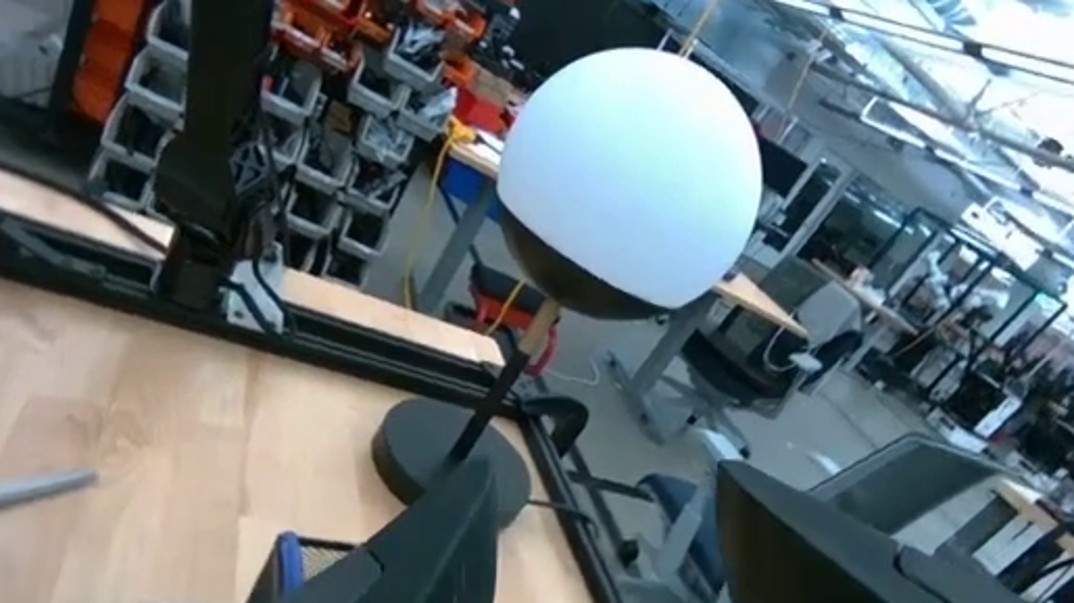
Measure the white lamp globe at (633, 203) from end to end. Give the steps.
True size ≈ 18.2 cm
Edge pixels: (605, 51), (654, 311)
Size in pixels = sqrt((654 - 605)^2 + (311 - 51)^2) = 265 px
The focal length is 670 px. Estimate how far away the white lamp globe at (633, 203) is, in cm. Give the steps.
Distance = focal length * true size / size in pixels = 670 * 18.2 / 265 = 46.0 cm
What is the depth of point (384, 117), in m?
2.057
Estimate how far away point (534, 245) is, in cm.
47.7
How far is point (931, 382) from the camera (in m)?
5.309
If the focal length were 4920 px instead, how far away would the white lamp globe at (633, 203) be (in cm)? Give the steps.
Distance = focal length * true size / size in pixels = 4920 * 18.2 / 265 = 337.9 cm
